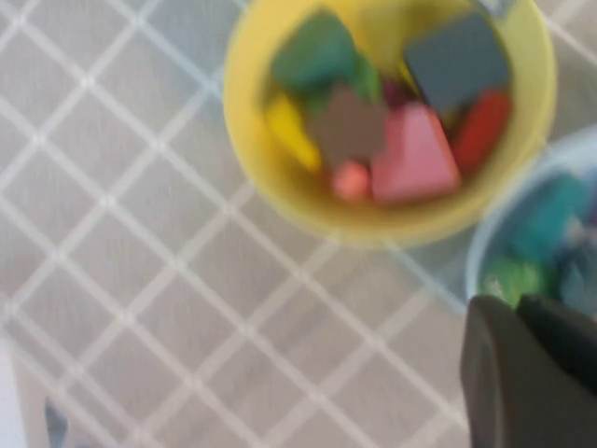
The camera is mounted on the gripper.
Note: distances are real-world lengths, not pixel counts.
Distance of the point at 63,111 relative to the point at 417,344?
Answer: 8.0 in
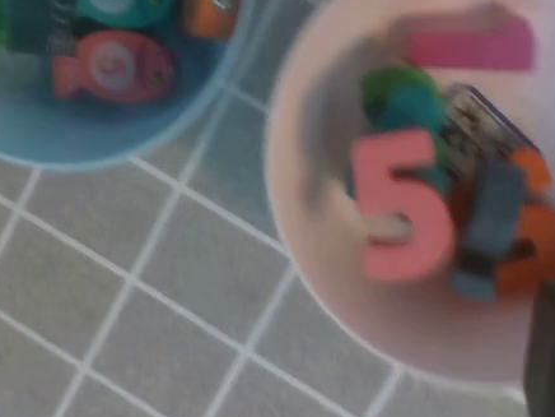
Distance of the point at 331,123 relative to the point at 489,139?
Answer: 2.0 in
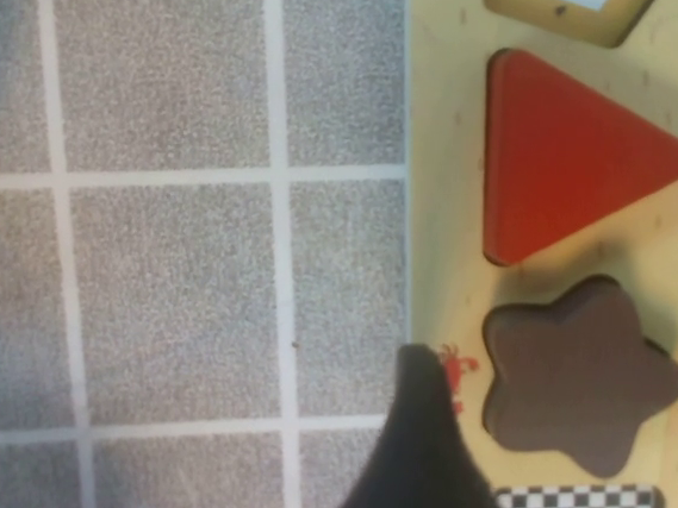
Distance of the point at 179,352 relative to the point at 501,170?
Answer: 2.6 in
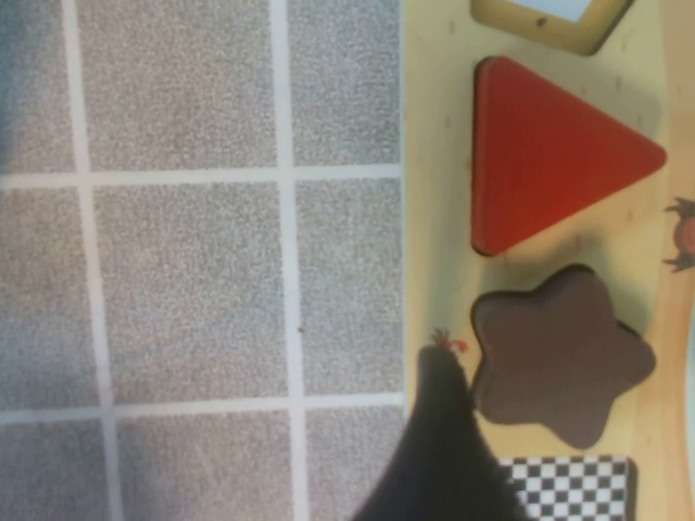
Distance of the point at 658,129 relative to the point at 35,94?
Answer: 4.7 in
